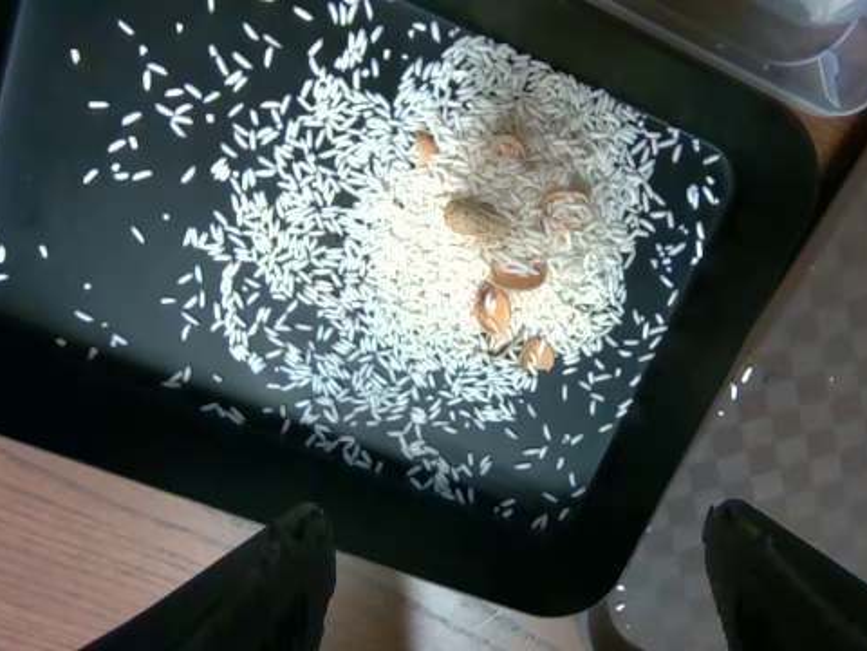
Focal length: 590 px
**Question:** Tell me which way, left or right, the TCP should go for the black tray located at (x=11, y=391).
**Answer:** left

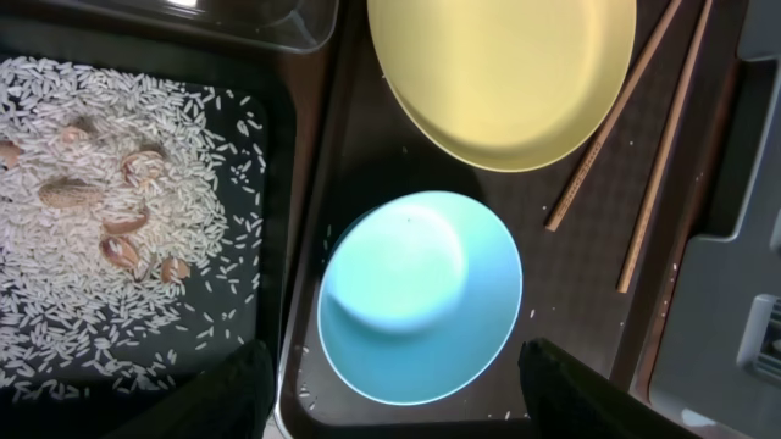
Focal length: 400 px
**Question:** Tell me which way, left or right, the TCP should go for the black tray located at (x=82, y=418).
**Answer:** left

